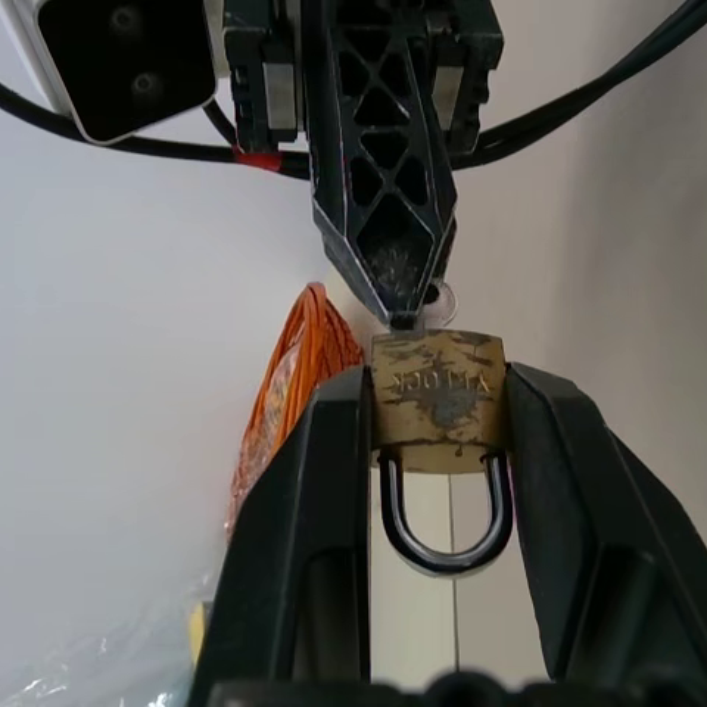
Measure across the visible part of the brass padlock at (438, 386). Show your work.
Actual size ≈ 2.5 cm
Opposite edges: (438, 330), (438, 473)
Size in pixels = 473 - 330 = 143 px
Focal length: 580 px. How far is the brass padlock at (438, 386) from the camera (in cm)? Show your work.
Depth = focal length * actual size / size in pixels = 580 * 2.5 / 143 = 10.1 cm
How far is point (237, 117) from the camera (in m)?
0.143
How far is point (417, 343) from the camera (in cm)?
9.9
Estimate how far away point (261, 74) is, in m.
0.131
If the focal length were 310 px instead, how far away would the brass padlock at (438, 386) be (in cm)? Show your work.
Depth = focal length * actual size / size in pixels = 310 * 2.5 / 143 = 5.4 cm
